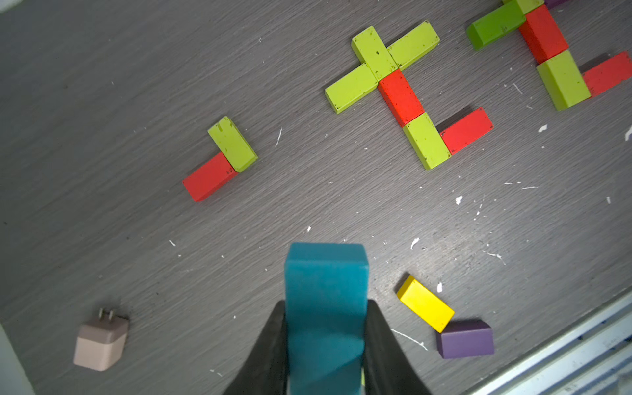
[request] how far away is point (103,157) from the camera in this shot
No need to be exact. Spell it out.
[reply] twenty-nine centimetres
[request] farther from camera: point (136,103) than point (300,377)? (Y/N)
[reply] Y
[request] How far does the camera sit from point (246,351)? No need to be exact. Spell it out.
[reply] twenty-eight centimetres
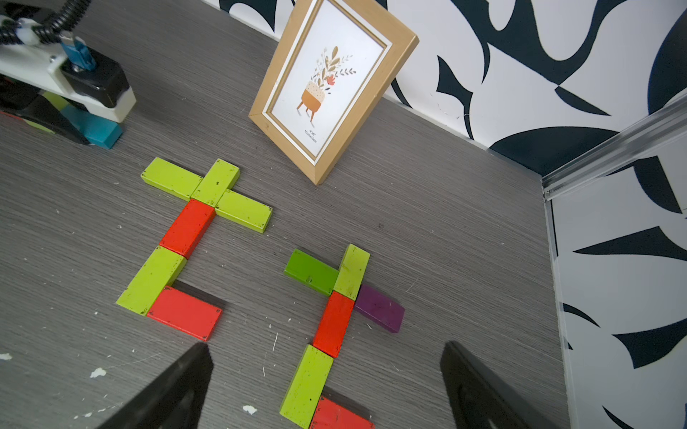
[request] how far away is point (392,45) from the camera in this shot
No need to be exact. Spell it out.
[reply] twenty-four centimetres
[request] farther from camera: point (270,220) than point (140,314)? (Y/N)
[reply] Y
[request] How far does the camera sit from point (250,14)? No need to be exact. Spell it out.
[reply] forty-six centimetres
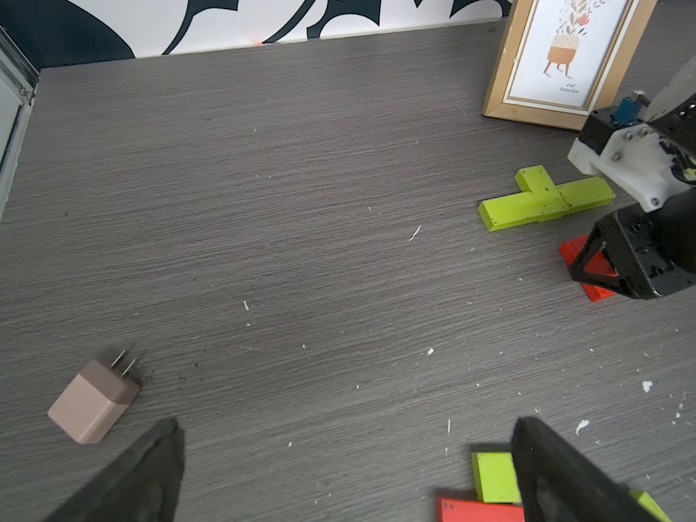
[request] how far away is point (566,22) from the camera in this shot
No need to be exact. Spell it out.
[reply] thirty-seven centimetres
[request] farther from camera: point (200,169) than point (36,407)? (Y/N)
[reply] Y
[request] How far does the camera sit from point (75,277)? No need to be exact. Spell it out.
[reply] thirty-four centimetres
